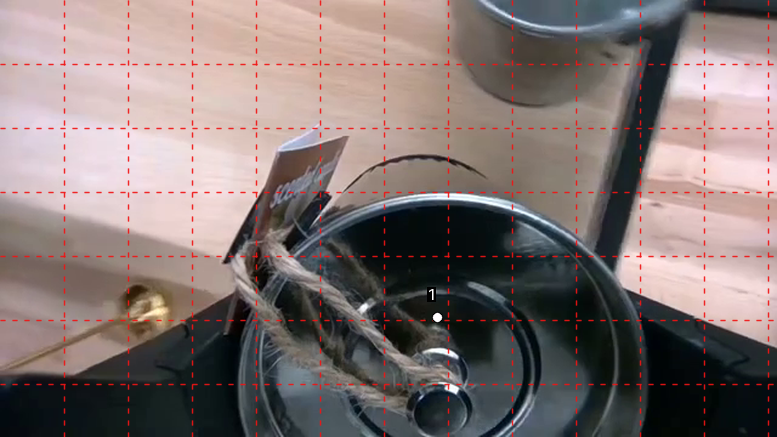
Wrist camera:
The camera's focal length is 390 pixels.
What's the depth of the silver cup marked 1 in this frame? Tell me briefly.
The depth is 0.078 m.
